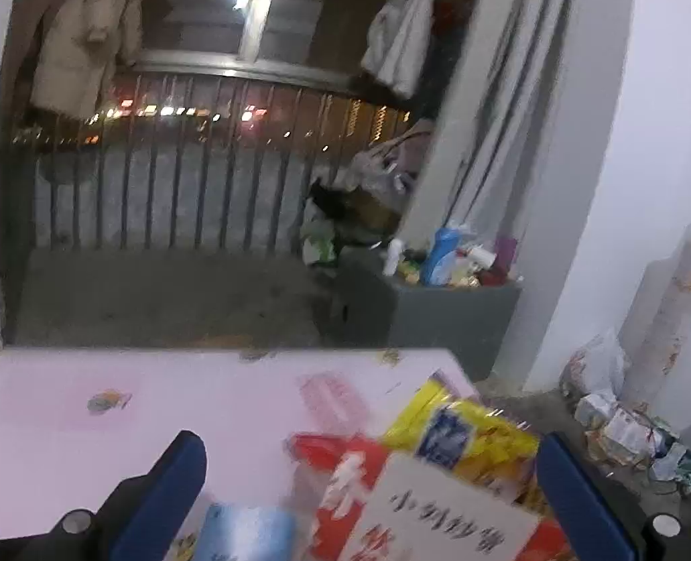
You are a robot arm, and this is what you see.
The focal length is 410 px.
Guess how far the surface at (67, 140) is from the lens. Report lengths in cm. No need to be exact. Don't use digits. One hundred eighty-one centimetres
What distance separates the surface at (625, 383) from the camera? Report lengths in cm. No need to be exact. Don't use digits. One hundred thirty-nine centimetres
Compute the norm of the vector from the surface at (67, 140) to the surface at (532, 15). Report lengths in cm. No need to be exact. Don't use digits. Two hundred thirty centimetres
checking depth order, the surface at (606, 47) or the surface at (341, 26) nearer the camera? The surface at (606, 47)
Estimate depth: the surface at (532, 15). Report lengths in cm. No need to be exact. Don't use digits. One hundred twenty-three centimetres
